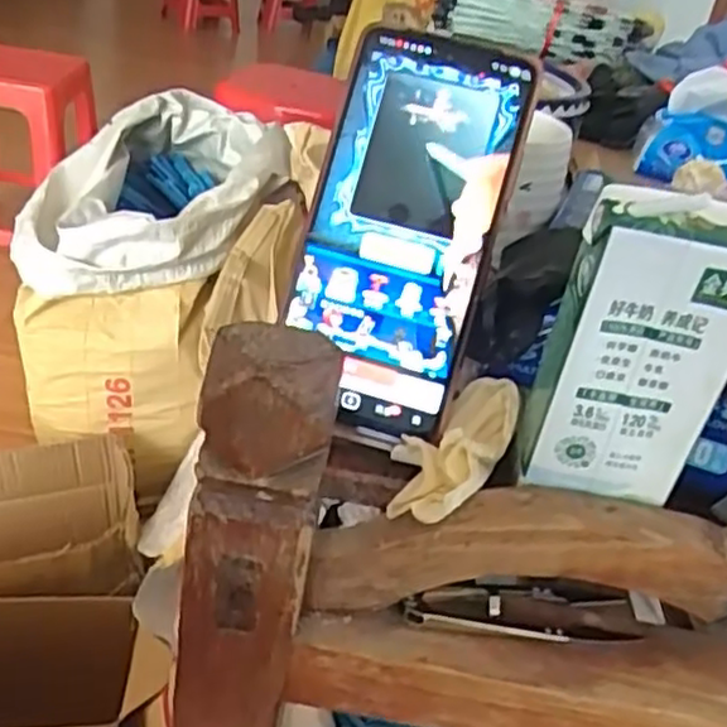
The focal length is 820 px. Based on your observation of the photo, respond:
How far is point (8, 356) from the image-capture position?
164.1 cm

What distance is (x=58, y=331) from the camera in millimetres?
1026

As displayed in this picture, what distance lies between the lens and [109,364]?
1.030 m

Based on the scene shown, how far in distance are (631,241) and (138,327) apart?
2.797 feet

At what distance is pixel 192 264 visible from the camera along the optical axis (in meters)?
0.999

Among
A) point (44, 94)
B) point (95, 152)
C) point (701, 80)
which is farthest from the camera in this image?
point (44, 94)

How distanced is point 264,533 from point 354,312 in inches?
3.81

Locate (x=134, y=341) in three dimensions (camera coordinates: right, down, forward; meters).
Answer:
(-0.283, -0.028, 1.022)

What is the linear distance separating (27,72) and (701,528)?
2.027m

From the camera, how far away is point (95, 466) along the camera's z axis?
106.1 centimetres

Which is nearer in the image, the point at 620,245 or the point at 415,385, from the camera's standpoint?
the point at 620,245

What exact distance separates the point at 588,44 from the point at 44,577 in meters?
1.159

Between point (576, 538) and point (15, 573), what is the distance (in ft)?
2.456

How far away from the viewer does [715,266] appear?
9.93 inches

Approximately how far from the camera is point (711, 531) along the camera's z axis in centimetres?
30.5

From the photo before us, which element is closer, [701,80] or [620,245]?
[620,245]

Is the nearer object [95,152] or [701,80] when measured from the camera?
[701,80]

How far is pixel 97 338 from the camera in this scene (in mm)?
1026

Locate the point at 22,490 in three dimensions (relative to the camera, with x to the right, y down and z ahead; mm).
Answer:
(-430, 159, 1053)

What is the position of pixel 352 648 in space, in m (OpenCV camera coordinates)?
(-0.004, 0.109, 0.322)

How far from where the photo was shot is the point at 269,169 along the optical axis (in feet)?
3.462

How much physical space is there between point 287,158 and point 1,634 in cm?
62.7

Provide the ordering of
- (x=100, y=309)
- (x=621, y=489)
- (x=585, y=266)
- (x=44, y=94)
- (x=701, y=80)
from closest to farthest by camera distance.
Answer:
1. (x=585, y=266)
2. (x=621, y=489)
3. (x=701, y=80)
4. (x=100, y=309)
5. (x=44, y=94)
